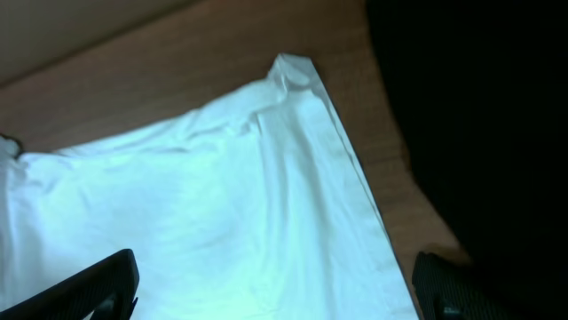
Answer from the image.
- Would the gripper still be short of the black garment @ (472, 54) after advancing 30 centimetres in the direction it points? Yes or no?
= No
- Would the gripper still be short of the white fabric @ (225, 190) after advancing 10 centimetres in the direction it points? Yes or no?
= Yes
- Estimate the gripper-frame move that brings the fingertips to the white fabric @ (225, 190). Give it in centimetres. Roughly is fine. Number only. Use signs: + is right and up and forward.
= (-7, -10, 22)
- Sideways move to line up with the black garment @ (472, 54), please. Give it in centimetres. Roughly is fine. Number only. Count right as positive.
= 18
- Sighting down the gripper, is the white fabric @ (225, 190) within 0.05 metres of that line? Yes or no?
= No
